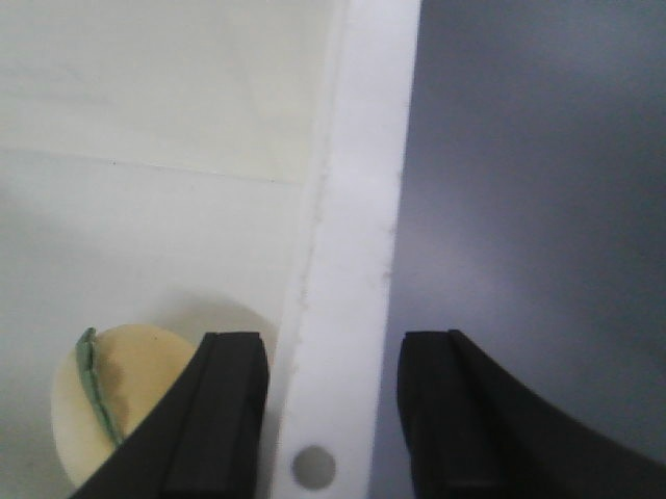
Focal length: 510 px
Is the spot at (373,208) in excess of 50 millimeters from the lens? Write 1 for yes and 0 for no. 1
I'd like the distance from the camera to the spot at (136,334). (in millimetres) 248 millimeters.
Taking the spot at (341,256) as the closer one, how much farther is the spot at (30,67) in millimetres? I'd say 153 millimeters.
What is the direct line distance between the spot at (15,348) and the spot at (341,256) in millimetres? Around 296 millimeters, point to point.
